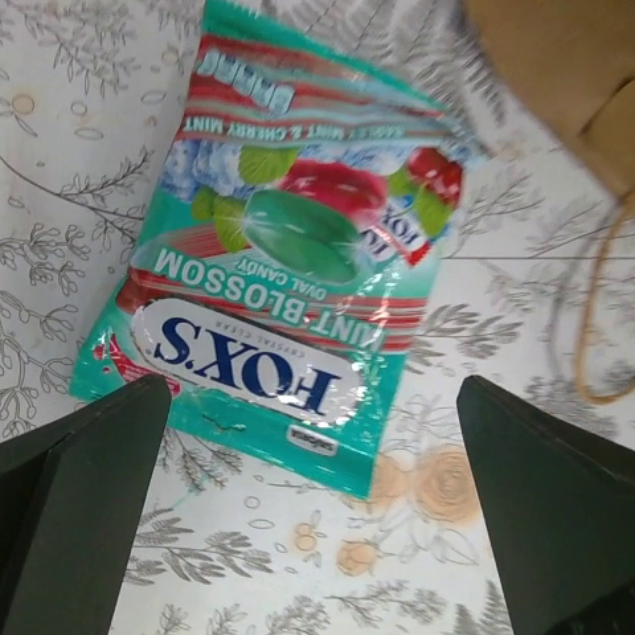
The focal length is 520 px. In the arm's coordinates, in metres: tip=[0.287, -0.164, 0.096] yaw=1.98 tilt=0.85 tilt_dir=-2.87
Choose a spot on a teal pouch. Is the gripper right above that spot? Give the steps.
Teal pouch: at (273, 291)
Where the gripper would land: (290, 363)
Error right in the image: about -0.008 m
Error up in the image: about 0.030 m
Image right, in the arm's axes = (cos(yaw), sin(yaw)) = (cos(1.98), sin(1.98)) = (-0.398, 0.917)
Image up, in the arm's axes = (-sin(yaw), cos(yaw)) = (-0.917, -0.398)
Move = error right * image right + error up * image up = -0.008 * (-0.398, 0.917) + 0.030 * (-0.917, -0.398) = (-0.024, -0.019) m
New position = tip + move = (0.287, -0.164) + (-0.024, -0.019) = (0.263, -0.183) m
Distance to move = sqrt((-0.024)^2 + (-0.019)^2) = 0.031 m
Lined up (within 0.02 m)? 0.031 >= 0.02, so no
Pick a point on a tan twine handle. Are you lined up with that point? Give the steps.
Tan twine handle: at (599, 400)
Where the gripper would land: (290, 363)
Error right in the image: about 0.158 m
Error up in the image: about -0.024 m
Image right, in the arm's axes = (cos(yaw), sin(yaw)) = (cos(1.98), sin(1.98)) = (-0.398, 0.917)
Image up, in the arm's axes = (-sin(yaw), cos(yaw)) = (-0.917, -0.398)
Move = error right * image right + error up * image up = 0.158 * (-0.398, 0.917) + (-0.024) * (-0.917, -0.398) = (-0.041, 0.154) m
New position = tip + move = (0.287, -0.164) + (-0.041, 0.154) = (0.246, -0.010) m
Distance to move = sqrt((-0.041)^2 + 0.154^2) = 0.159 m
Lined up (within 0.02 m)? 0.159 >= 0.02, so no
